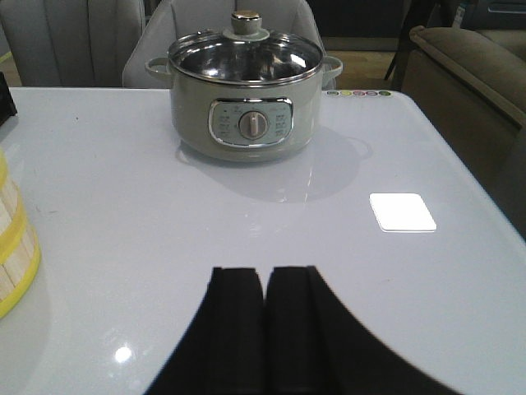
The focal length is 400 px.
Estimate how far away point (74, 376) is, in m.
0.363
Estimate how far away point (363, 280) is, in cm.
46.0
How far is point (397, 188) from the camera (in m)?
0.603
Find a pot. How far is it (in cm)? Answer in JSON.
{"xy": [247, 81], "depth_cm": 53.8}
